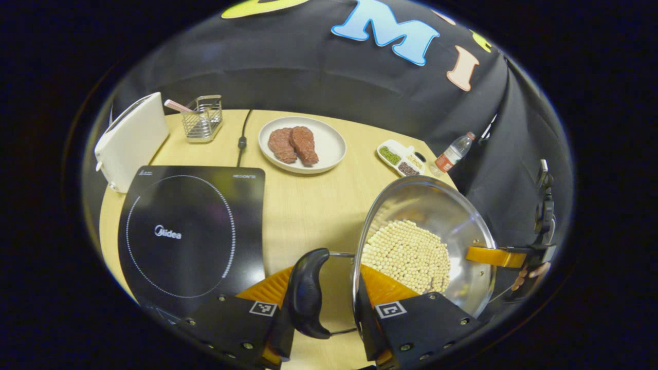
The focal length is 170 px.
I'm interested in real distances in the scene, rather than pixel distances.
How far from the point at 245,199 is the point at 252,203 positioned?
0.014m

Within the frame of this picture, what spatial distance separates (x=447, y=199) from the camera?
8.71 inches

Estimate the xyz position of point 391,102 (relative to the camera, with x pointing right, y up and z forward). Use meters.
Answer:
(0.259, 0.406, 0.548)

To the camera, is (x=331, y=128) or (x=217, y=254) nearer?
(x=217, y=254)

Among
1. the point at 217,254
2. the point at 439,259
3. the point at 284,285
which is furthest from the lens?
the point at 439,259

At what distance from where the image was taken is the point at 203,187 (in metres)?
0.201

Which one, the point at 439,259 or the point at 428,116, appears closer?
the point at 439,259

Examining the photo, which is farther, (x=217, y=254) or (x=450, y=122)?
(x=450, y=122)

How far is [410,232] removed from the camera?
22.6 centimetres

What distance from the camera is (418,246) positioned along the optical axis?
0.213 m

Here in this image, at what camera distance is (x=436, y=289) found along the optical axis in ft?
0.535

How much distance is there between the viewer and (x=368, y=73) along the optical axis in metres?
0.430

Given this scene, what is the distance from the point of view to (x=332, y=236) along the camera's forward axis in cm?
28.2

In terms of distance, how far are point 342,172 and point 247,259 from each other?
0.985 ft

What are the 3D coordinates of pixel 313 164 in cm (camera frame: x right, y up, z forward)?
(-3.3, 6.4, 36.8)

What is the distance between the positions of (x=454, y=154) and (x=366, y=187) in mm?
395

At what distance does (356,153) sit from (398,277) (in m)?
0.384

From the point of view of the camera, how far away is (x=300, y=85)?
44.5cm

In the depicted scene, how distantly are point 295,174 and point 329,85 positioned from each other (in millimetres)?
401

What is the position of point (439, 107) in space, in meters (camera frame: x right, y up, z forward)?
(0.546, 0.453, 0.568)

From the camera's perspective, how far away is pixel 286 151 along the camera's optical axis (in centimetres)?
35.4

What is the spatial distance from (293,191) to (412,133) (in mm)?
707

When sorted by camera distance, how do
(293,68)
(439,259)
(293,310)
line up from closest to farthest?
(293,310) → (439,259) → (293,68)
